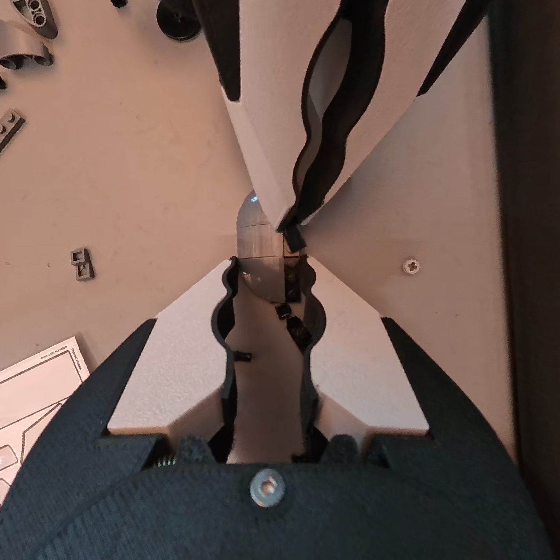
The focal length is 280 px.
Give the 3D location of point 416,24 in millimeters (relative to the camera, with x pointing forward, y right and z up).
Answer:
(80, 36, 68)

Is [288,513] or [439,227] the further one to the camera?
[439,227]

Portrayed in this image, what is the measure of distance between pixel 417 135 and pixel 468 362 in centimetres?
12.3

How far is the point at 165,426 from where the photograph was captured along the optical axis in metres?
0.060

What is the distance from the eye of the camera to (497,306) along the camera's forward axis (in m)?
0.155

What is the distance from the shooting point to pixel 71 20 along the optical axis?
0.154 metres

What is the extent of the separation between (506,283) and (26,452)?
0.277 meters

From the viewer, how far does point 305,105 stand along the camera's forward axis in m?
0.088

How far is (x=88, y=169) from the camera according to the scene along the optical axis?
6.08 inches

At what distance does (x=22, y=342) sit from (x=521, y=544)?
21.4 cm

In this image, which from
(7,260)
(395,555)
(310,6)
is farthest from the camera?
(7,260)

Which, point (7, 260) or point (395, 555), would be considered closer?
point (395, 555)

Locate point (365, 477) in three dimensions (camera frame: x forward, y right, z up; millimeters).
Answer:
(50, 15, -35)

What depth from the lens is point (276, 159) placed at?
0.096 meters

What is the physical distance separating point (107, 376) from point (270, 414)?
105 mm

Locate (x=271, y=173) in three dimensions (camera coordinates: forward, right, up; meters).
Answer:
(0.101, -0.003, 0.037)

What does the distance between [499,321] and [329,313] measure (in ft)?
0.383

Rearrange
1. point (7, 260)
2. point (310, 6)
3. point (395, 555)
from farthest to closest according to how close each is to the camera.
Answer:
point (7, 260) → point (310, 6) → point (395, 555)

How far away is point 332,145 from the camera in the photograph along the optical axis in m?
0.108

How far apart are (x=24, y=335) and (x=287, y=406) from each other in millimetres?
153

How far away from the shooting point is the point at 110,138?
155 mm

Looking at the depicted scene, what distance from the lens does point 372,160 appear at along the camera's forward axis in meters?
0.155
